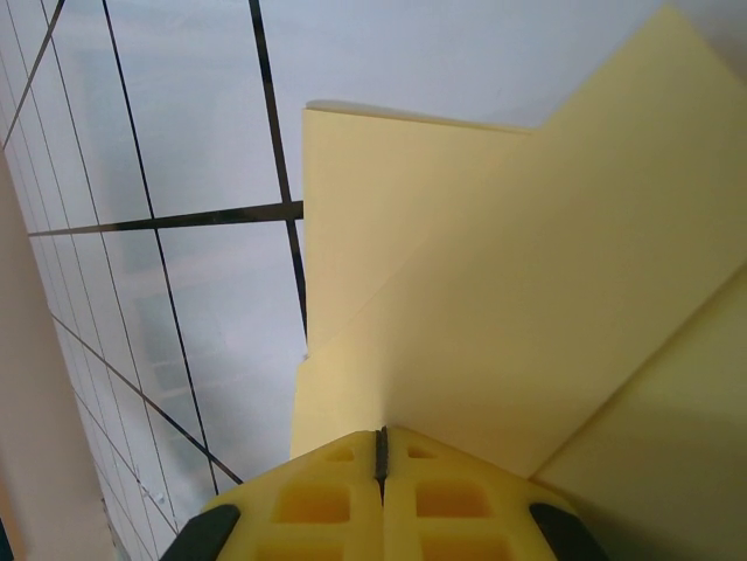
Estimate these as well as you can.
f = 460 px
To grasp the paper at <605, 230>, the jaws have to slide right.
